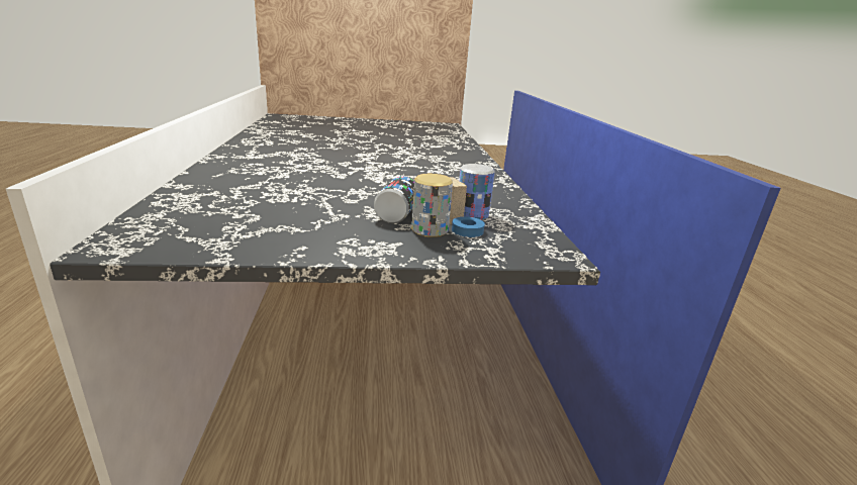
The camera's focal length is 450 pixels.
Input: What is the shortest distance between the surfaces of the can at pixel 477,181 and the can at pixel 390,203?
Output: Roughly 85 mm
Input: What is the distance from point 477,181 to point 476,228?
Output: Roughly 112 mm
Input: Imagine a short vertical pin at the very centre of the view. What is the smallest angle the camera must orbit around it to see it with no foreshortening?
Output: Roughly 24 degrees
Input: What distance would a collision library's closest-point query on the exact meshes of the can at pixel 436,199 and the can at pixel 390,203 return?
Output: Roughly 13 mm
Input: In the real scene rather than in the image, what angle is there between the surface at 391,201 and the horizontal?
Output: Roughly 90 degrees
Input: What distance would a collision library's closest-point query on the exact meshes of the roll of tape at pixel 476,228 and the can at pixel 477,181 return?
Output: Roughly 24 mm
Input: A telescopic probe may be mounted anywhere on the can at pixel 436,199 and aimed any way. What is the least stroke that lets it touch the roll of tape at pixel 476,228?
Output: Roughly 9 mm
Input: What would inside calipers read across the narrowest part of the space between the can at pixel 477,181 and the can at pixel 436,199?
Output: Roughly 67 mm
